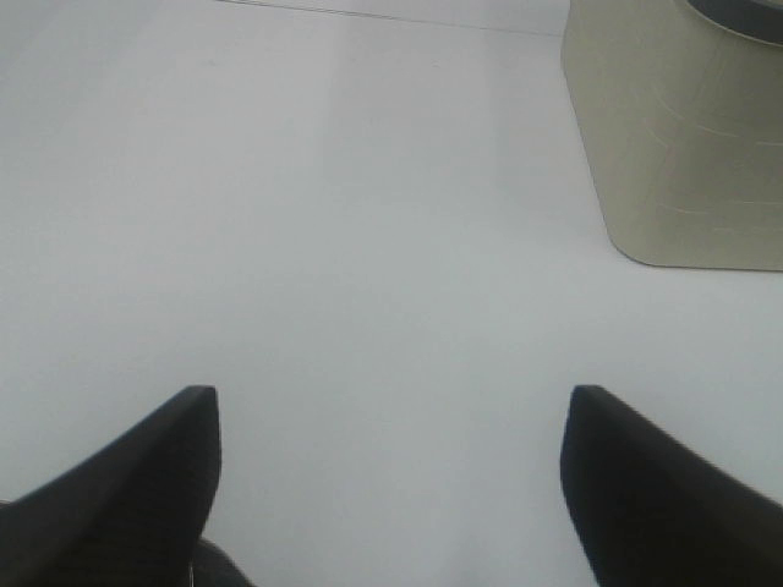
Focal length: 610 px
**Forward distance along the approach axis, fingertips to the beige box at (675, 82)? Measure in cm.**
22.1cm more.

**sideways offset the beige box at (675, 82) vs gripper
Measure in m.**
0.148m to the right to line up with the beige box at (675, 82).

